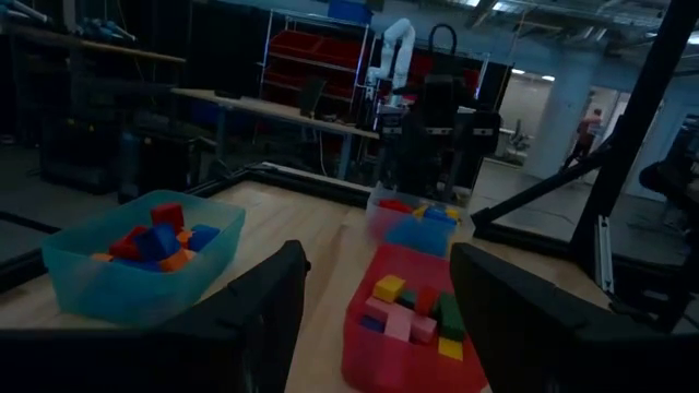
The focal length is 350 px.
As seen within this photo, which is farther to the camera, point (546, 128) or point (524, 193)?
point (546, 128)

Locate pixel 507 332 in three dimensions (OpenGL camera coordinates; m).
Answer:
(0.034, -0.029, -0.077)

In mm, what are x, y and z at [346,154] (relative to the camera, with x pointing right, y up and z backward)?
(-45, 402, -3135)

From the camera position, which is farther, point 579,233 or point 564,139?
point 564,139

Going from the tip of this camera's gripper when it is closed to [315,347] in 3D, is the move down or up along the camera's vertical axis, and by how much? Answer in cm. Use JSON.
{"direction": "down", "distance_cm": 12.5}

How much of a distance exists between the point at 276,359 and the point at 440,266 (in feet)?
1.282

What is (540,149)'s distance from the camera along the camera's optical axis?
13.881 ft

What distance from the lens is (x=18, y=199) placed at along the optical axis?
7.329 ft

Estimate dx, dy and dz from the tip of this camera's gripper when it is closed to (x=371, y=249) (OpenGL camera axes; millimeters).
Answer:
(23, -63, -475)

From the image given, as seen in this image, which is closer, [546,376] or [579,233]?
[546,376]

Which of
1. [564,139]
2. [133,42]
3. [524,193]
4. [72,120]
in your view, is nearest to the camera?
[524,193]

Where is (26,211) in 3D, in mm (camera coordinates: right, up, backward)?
(-1964, -68, -2114)

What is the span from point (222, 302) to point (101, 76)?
424.7cm

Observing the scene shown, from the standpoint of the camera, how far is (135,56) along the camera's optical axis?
11.579 ft

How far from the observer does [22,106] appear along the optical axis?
9.666 ft

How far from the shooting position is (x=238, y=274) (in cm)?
43.8

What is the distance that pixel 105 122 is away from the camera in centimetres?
248.6

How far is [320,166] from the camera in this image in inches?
150.29

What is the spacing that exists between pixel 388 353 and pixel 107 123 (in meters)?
2.900

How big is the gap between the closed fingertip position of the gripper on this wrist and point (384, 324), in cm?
28.2

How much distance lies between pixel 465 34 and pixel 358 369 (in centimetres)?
466.5

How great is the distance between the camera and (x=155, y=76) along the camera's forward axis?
12.384ft

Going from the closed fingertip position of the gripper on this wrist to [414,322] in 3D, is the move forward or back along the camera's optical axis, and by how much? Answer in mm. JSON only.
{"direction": "forward", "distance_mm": 255}

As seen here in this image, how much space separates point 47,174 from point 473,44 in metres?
4.396

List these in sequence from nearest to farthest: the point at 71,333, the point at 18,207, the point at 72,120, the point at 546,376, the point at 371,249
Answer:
1. the point at 71,333
2. the point at 546,376
3. the point at 371,249
4. the point at 18,207
5. the point at 72,120

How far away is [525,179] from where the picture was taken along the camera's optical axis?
13.947ft

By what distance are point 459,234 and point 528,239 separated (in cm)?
24.4
